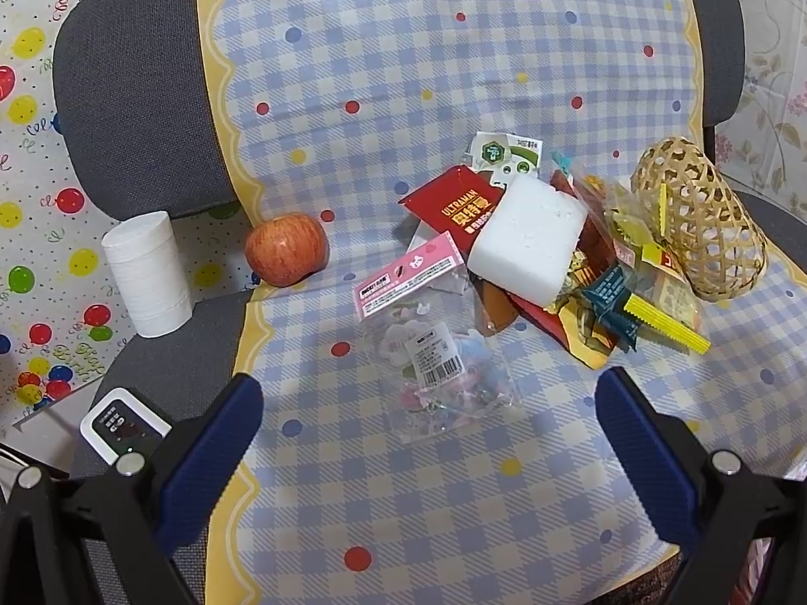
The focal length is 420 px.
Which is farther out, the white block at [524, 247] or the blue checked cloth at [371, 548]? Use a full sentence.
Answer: Out of the white block at [524, 247] and the blue checked cloth at [371, 548], the one further from the camera is the white block.
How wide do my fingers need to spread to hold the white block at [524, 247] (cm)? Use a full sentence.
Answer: The span of the white block at [524, 247] from edge to edge is 6.6 cm.
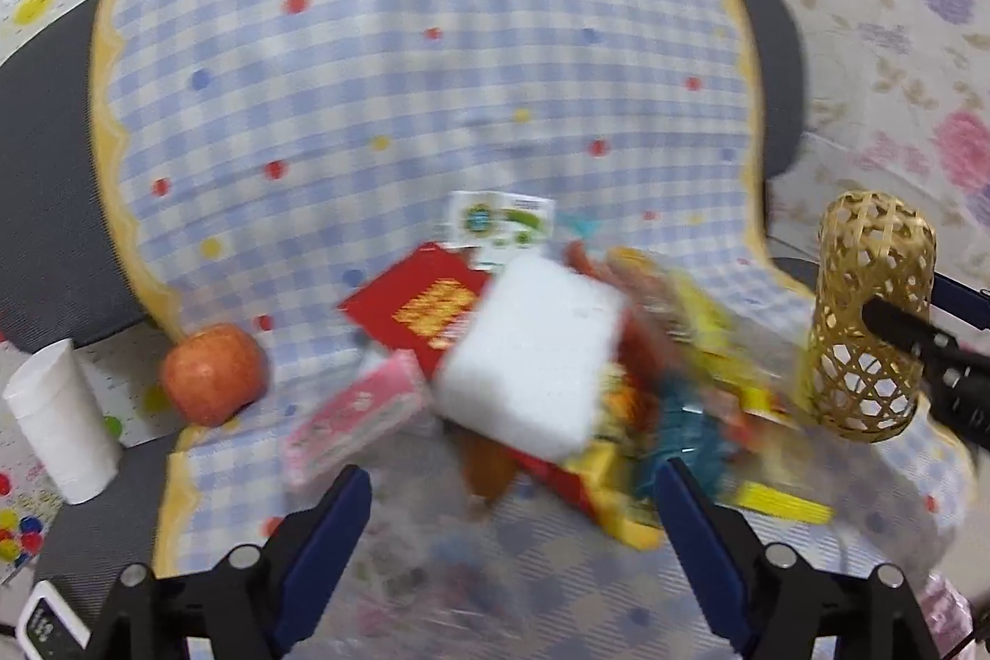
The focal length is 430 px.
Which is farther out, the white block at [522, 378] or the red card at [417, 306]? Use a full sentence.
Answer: Out of the white block at [522, 378] and the red card at [417, 306], the one further from the camera is the red card.
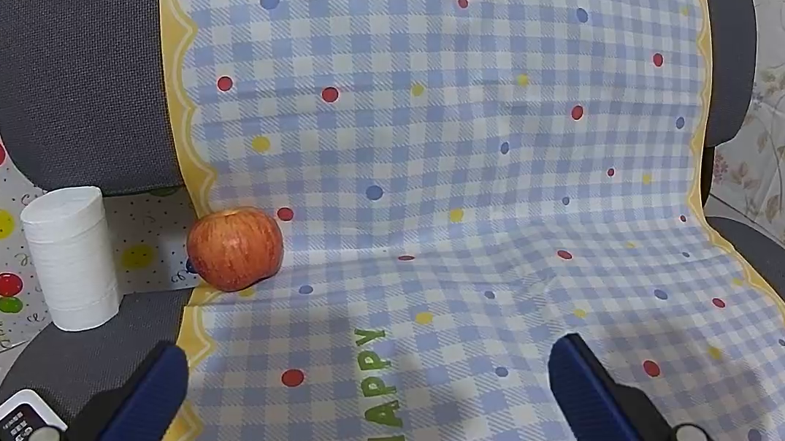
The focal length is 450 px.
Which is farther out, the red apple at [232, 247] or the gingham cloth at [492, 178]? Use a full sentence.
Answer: Out of the red apple at [232, 247] and the gingham cloth at [492, 178], the one further from the camera is the gingham cloth.
